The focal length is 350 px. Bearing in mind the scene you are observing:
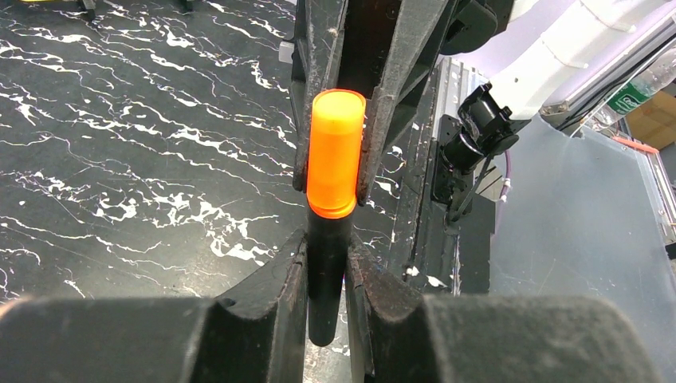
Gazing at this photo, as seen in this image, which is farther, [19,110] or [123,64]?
[123,64]

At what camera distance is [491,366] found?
30 millimetres

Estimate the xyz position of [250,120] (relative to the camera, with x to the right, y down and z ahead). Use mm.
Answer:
(-120, -110, 510)

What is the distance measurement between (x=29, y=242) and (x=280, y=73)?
40.7 cm

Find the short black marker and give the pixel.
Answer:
(328, 271)

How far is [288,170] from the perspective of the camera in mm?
485

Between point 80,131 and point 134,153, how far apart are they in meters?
0.069

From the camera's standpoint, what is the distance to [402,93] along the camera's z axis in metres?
0.135

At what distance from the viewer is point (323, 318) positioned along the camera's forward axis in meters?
0.138

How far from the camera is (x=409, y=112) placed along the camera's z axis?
0.171 m

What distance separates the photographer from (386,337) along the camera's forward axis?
46mm

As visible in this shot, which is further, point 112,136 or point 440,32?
point 112,136

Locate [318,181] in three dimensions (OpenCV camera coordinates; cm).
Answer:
(-0.4, -0.4, 10.3)

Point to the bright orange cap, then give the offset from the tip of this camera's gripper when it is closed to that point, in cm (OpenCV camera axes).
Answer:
[334,152], offset (0.3, -3.0, -5.3)

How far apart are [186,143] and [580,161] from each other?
76.2 centimetres

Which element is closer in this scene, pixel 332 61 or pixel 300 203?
pixel 332 61

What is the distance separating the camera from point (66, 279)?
0.339 meters

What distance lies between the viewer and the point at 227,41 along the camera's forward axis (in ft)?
1.903

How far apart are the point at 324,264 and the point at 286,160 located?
38.3 cm
